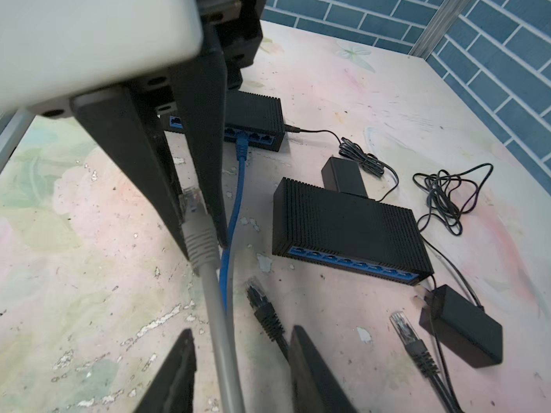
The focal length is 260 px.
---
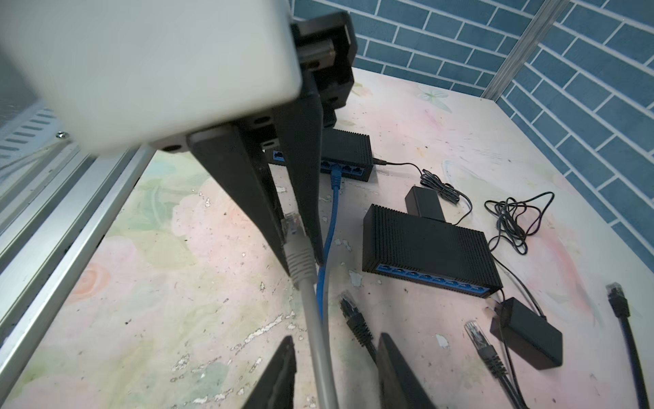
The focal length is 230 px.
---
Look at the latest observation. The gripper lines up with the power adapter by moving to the right.
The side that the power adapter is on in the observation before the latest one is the right.
